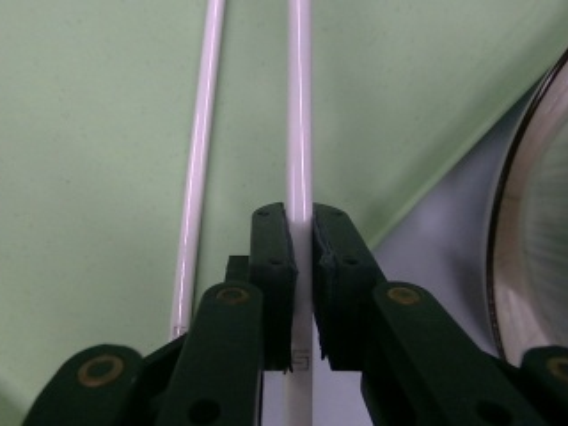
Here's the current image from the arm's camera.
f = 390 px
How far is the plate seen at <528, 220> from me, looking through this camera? 9.7 centimetres.
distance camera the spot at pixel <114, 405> 4.8 centimetres.
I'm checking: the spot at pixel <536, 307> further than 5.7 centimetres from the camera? Yes.
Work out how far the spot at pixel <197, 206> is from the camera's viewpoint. 13.5 centimetres.
